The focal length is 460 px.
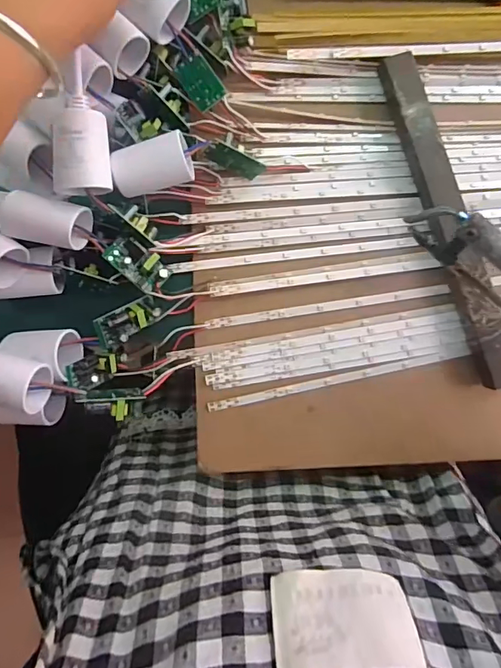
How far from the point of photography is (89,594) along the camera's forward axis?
233 mm

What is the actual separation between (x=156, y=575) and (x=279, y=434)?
0.104 metres

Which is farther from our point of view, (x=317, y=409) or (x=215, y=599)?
(x=317, y=409)

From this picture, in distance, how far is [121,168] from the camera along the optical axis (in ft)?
0.828

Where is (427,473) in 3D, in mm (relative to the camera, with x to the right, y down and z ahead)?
(118, 89, 331)

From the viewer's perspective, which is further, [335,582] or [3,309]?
[3,309]

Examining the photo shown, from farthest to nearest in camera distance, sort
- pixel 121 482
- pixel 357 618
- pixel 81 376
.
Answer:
pixel 121 482
pixel 81 376
pixel 357 618

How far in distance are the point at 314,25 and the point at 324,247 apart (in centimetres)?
15.0

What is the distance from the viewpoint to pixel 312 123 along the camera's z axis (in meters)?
0.295

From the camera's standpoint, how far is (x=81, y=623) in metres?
0.219

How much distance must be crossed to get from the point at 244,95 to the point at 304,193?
3.06 inches

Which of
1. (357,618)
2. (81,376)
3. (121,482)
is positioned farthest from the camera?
(121,482)

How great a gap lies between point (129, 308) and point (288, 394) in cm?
11.3

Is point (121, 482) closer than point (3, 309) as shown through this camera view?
No

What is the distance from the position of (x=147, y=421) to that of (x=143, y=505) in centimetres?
8.6

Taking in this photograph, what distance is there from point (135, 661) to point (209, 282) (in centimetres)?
18.6

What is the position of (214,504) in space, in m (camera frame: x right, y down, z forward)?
(-0.022, 0.101, 0.304)

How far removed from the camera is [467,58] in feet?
0.958

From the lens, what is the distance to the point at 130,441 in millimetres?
363

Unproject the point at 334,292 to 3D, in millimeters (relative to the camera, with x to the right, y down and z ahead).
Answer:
(54, -29, 301)

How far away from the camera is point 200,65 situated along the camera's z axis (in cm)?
26.8

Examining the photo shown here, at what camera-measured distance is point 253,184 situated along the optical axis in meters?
0.296

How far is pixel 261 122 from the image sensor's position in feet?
0.961
